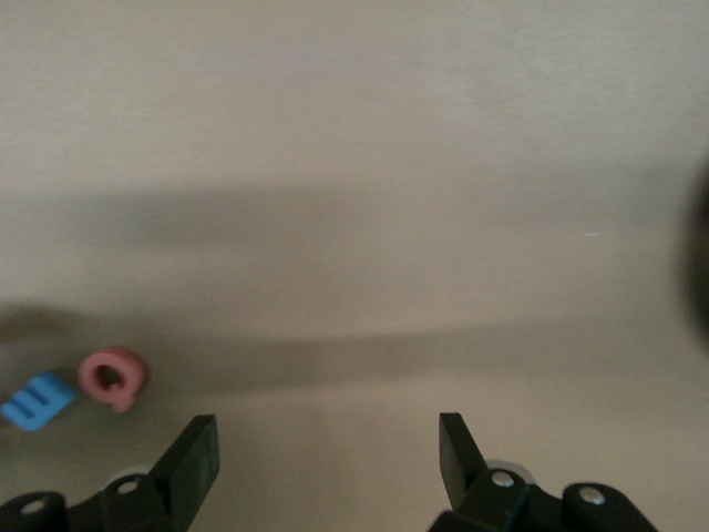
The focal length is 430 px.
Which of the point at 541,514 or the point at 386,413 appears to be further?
the point at 386,413

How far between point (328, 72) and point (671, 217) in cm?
19.0

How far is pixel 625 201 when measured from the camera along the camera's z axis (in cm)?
21.8

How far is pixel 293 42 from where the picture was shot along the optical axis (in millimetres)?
202

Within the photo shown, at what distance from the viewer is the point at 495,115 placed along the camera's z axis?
0.209 metres

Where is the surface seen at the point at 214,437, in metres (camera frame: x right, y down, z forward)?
(-0.050, 0.059, 0.148)

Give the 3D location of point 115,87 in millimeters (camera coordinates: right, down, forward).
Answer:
(-119, -89, 209)

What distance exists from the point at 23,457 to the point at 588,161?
1.228 feet

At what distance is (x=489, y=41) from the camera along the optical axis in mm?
200

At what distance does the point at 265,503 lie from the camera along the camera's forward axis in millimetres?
274

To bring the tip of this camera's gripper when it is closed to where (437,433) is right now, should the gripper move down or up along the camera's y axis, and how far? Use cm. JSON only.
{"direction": "down", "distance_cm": 4.0}

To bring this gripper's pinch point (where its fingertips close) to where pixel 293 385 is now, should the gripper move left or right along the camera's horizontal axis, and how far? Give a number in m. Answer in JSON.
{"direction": "left", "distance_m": 0.027}

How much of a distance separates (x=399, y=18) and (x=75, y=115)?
166mm

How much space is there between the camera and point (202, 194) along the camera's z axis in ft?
0.728

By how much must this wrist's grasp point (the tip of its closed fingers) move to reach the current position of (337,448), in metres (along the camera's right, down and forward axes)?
(-0.001, 0.051, 0.098)

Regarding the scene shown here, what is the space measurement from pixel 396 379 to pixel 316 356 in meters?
0.048

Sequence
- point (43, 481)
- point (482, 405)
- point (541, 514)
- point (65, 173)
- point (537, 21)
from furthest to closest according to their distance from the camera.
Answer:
point (43, 481)
point (482, 405)
point (65, 173)
point (537, 21)
point (541, 514)

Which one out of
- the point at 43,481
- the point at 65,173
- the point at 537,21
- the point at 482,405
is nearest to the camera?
the point at 537,21

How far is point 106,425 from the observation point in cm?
26.1

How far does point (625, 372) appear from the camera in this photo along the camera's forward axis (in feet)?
0.802

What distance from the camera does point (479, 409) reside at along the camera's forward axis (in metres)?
0.253

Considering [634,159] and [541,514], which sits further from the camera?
[634,159]

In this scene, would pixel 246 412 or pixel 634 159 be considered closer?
pixel 634 159

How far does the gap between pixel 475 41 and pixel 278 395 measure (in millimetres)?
215

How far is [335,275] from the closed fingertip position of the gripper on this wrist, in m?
0.088

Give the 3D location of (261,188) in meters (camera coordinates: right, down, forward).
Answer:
(-0.049, -0.041, 0.221)

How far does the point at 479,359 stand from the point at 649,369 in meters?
0.098
